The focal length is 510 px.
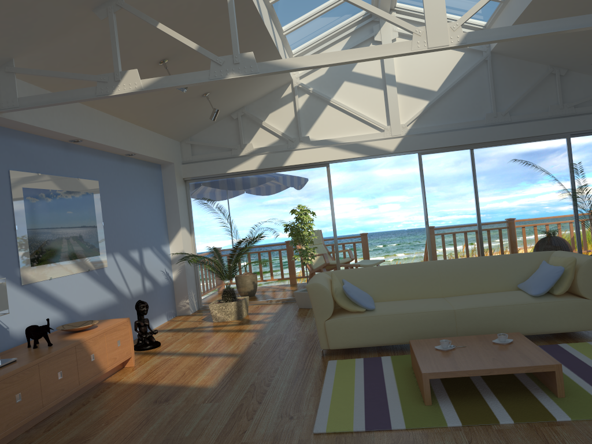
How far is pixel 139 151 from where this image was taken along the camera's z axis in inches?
245

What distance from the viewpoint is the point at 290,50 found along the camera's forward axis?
7243mm

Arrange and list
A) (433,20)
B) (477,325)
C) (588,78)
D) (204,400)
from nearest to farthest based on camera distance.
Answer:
(433,20)
(204,400)
(477,325)
(588,78)

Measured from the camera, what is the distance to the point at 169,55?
493 centimetres

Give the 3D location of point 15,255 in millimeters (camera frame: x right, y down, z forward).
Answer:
(-2257, 272, 4122)

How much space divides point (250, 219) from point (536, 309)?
4475mm

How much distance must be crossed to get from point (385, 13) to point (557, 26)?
1.11m

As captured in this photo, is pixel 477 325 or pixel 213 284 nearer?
pixel 477 325

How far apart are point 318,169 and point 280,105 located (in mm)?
1098

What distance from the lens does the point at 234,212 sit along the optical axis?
7.72 metres

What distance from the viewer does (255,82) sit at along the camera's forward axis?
6872mm

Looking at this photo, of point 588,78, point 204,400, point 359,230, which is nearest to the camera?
point 204,400

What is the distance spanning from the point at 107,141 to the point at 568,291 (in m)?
4.74

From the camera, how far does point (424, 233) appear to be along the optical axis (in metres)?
13.7

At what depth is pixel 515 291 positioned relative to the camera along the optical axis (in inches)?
183

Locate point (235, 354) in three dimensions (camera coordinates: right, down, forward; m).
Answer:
(-0.58, 1.25, 4.86)

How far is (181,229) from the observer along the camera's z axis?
7.42m

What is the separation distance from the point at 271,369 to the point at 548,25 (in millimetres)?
3220

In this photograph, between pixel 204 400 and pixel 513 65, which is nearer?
pixel 204 400

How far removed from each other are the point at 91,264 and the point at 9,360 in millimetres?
1908

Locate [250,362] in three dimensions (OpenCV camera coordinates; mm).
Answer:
(-400, 1235, 4516)

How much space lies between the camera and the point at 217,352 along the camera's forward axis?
4972 mm

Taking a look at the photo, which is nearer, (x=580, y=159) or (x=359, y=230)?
(x=580, y=159)
